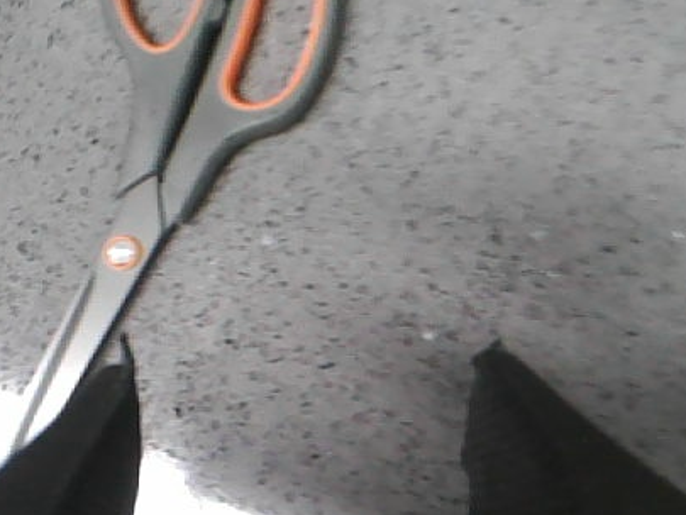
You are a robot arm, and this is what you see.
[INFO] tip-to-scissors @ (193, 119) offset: 34 millimetres left / 4 millimetres up / 143 millimetres forward
